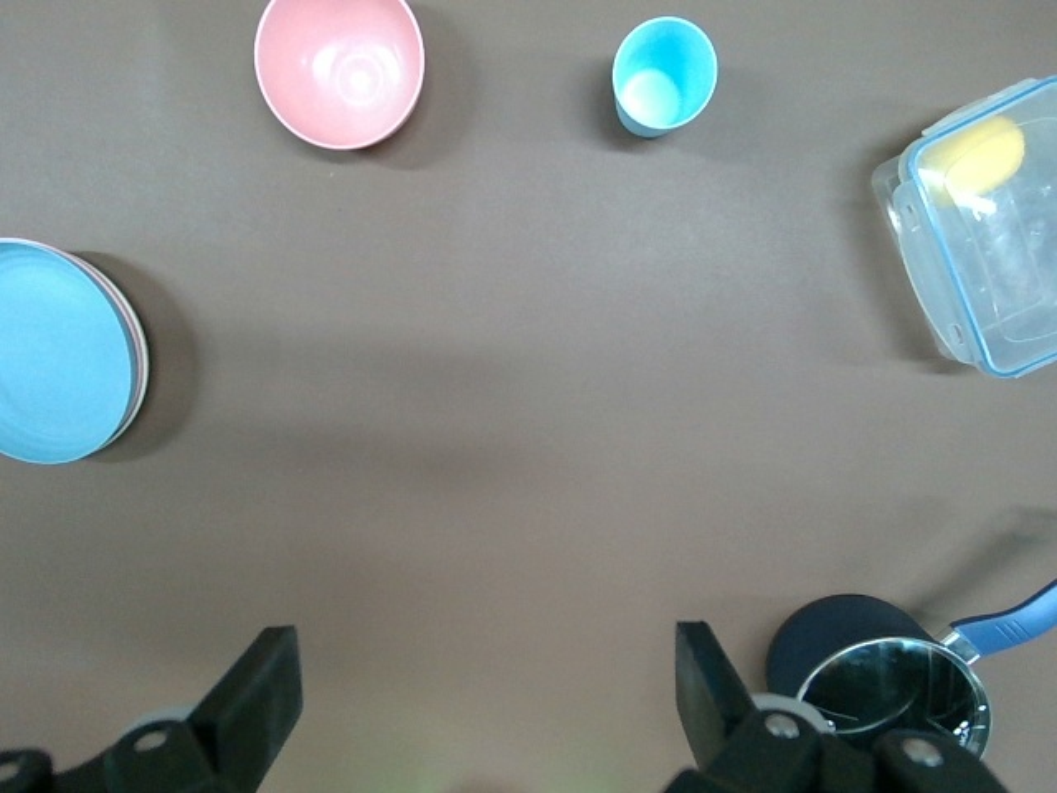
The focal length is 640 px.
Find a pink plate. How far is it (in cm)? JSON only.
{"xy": [339, 65], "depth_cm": 54.3}
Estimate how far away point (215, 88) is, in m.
0.56
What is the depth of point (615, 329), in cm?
58.0
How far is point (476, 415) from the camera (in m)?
0.60
